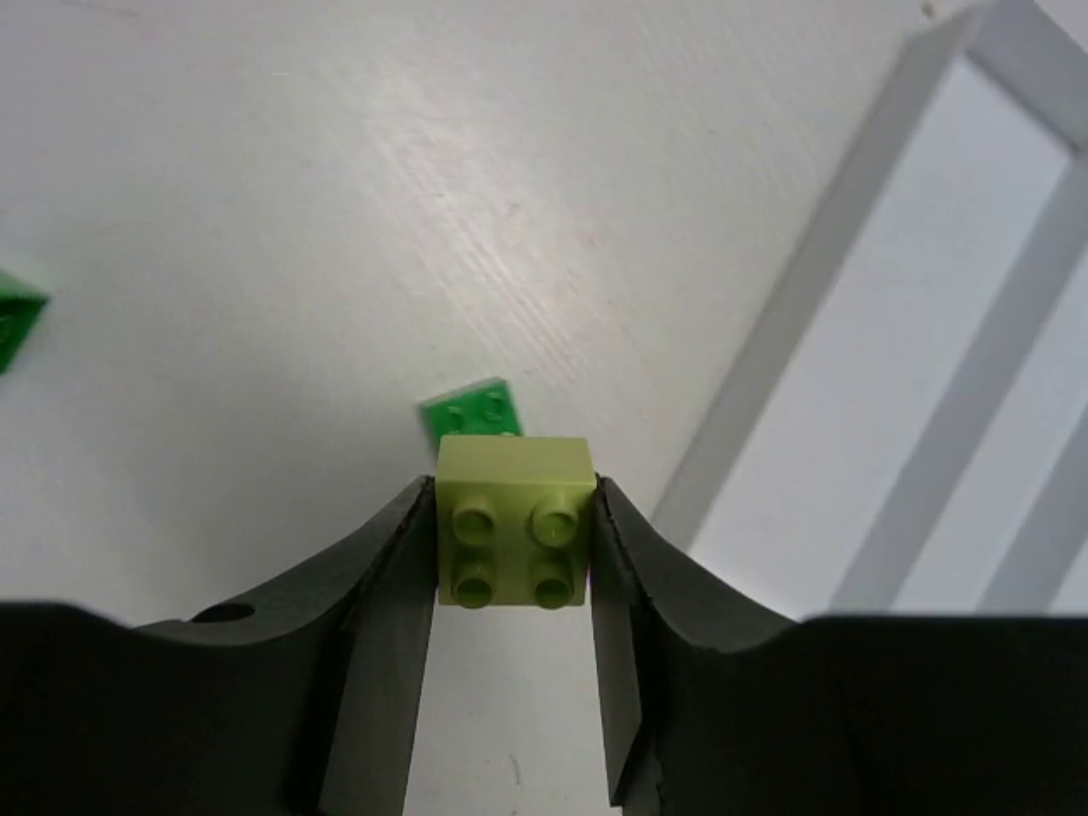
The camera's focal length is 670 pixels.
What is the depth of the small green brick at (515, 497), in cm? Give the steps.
Physical size ≈ 3.5 cm
Edge pixels: (515, 437), (515, 604)
Size in the image = 604 - 437 = 167 px
Distance = focal length · physical size / size in the image = 670 · 3.5 / 167 = 14.0 cm
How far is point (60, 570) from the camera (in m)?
0.235
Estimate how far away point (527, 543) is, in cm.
13.2
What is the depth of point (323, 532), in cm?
25.4
